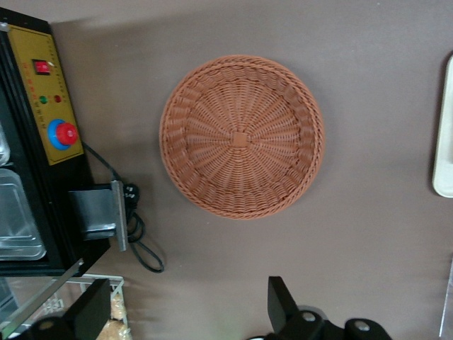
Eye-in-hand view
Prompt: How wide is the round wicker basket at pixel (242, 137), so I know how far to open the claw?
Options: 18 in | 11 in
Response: 11 in

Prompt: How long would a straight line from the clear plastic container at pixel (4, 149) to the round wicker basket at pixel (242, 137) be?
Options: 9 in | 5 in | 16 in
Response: 16 in

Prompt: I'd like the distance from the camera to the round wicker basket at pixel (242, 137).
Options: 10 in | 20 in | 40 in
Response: 20 in

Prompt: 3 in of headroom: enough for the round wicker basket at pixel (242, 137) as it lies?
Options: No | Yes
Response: Yes

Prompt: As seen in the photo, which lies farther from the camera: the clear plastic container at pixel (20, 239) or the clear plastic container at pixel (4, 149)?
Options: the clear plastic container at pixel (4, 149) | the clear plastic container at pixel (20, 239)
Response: the clear plastic container at pixel (20, 239)

